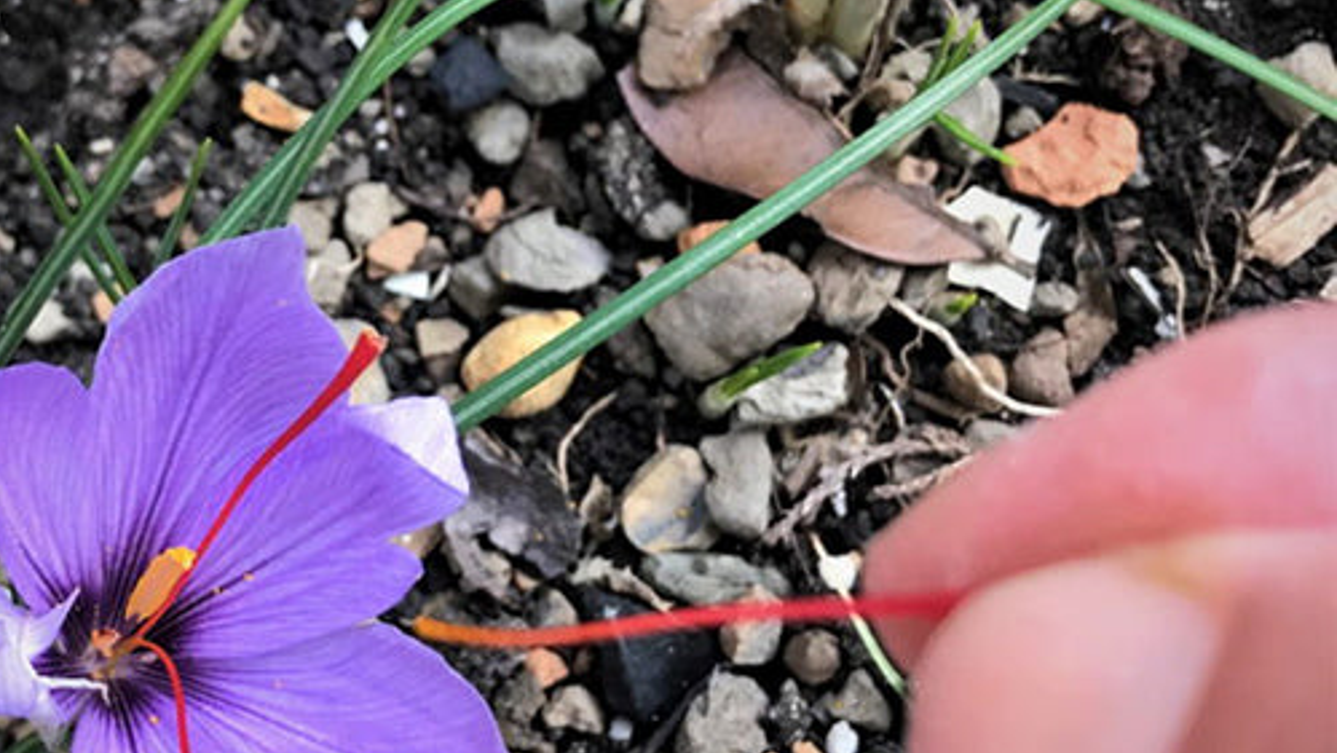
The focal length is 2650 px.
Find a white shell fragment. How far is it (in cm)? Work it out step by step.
Position in the image: (1016, 239)
Opposite edges: (990, 191), (1016, 312)
Size in the image = sqrt((1016 - 990)^2 + (312 - 191)^2) = 124 px
True size ≈ 1.3 cm
Distance = focal length * true size / size in the image = 2650 * 1.3 / 124 = 27.8 cm
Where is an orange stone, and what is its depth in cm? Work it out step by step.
Position in the image: (1075, 156)
Opposite edges: (1008, 178), (1140, 138)
Size in the image = sqrt((1140 - 1008)^2 + (178 - 138)^2) = 138 px
True size ≈ 1.4 cm
Distance = focal length * true size / size in the image = 2650 * 1.4 / 138 = 26.9 cm
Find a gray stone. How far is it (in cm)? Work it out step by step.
Position in the image: (732, 314)
Opposite edges: (663, 349), (805, 274)
Size in the image = sqrt((805 - 663)^2 + (349 - 274)^2) = 161 px
True size ≈ 1.6 cm
Distance = focal length * true size / size in the image = 2650 * 1.6 / 161 = 26.3 cm
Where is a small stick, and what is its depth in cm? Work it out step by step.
Position in the image: (968, 363)
Opposite edges: (890, 298), (1057, 416)
Size in the image = sqrt((1057 - 890)^2 + (416 - 298)^2) = 204 px
True size ≈ 2.0 cm
Distance = focal length * true size / size in the image = 2650 * 2.0 / 204 = 26.0 cm
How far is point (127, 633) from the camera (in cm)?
21.0
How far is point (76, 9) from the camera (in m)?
0.27
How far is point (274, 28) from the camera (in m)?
0.27
